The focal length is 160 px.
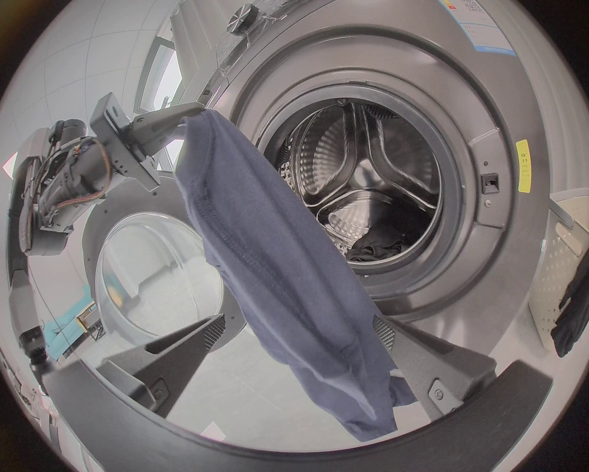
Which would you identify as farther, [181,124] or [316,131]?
[316,131]

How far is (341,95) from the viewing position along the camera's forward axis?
0.135 m

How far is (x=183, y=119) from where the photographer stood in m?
0.102

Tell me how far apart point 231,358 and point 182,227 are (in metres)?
0.599

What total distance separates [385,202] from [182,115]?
0.490 metres

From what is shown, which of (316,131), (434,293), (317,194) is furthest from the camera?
(317,194)

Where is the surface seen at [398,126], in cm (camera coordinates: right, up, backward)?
(26.4, 27.9, -31.6)

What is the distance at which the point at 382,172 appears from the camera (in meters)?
0.389

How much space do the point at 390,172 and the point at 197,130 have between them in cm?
44.4

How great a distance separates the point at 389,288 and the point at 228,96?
0.405 m

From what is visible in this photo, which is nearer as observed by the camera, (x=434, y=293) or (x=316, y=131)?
(x=434, y=293)

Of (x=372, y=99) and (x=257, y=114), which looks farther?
(x=257, y=114)

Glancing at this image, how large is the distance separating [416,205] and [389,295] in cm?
30.7

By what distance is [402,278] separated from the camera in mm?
202

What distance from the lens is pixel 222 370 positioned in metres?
0.485

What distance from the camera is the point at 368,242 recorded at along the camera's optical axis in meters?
0.399

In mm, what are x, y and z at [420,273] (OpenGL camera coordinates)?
(171, -54, -181)

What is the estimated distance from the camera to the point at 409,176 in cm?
35.8

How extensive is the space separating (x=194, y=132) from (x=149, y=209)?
0.241 m

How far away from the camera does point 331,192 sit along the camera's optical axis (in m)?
0.512

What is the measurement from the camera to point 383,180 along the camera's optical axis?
0.400 meters

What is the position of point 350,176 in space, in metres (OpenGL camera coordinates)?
(0.165, 0.174, -0.444)

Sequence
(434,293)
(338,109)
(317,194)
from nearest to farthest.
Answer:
1. (434,293)
2. (338,109)
3. (317,194)
